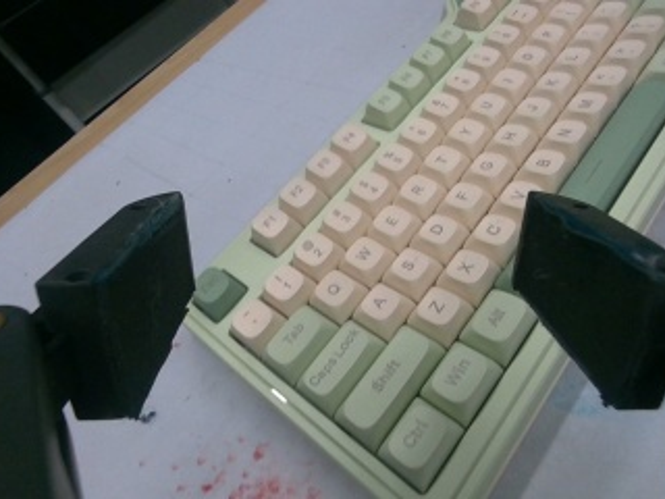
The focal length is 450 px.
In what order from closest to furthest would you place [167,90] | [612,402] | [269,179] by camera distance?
[612,402]
[269,179]
[167,90]

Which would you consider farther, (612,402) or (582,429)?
(582,429)

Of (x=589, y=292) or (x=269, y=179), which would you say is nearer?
(x=589, y=292)

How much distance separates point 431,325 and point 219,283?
0.291 feet

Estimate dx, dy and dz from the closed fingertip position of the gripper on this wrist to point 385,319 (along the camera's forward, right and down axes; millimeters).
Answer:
(54, 15, 29)

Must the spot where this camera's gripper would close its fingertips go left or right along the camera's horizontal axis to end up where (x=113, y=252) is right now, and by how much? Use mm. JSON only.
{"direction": "left", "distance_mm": 42}

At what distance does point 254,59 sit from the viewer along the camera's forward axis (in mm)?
385

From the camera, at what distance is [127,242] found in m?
0.081

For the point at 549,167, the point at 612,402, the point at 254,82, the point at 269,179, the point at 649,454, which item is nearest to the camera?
the point at 612,402

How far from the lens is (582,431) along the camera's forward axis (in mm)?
147

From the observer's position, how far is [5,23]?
127.1 centimetres

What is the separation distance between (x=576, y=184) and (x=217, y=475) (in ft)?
0.593

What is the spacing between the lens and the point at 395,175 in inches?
7.83

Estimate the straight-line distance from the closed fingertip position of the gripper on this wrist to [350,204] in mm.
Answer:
88

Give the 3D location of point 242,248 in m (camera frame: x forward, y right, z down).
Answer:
(0.209, -0.042, 0.000)

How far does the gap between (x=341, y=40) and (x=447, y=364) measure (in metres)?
0.291

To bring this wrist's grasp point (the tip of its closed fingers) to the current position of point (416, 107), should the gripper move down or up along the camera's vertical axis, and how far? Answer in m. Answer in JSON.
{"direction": "up", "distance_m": 0.067}

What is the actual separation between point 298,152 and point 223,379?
0.486 ft

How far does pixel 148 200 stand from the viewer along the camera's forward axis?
0.327 ft

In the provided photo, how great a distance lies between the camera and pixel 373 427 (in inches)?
5.57

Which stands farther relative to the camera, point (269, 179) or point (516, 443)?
point (269, 179)

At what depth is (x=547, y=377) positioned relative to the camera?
0.476 feet

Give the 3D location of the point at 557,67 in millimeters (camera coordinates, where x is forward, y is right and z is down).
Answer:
(211, 106, -85)

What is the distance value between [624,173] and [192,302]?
182 mm

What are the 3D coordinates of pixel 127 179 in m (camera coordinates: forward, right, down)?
(0.337, -0.154, -0.052)

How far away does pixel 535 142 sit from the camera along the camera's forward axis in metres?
0.192

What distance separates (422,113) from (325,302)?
4.18 inches
